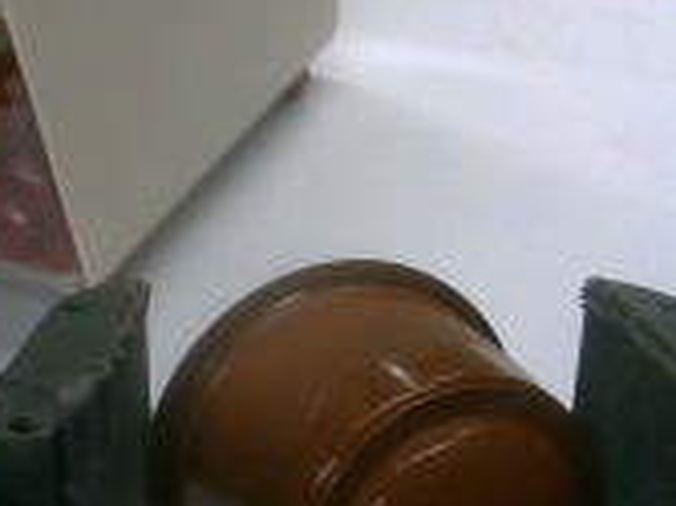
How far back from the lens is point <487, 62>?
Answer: 0.36 m
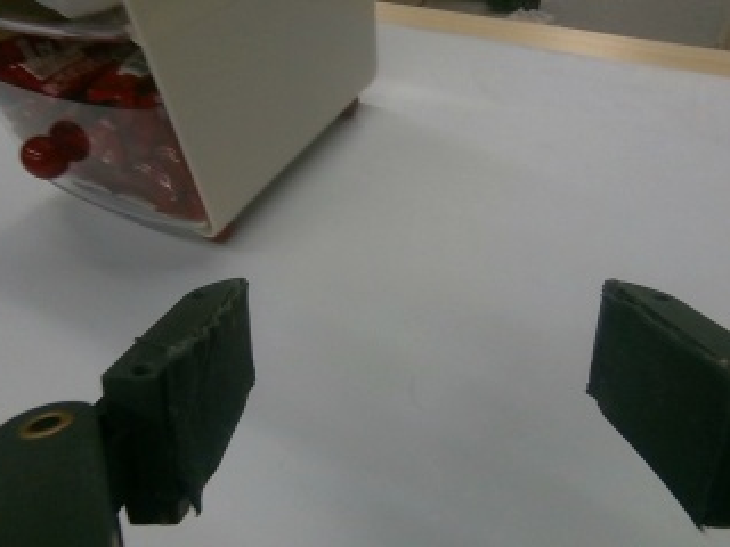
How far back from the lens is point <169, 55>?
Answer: 0.17 m
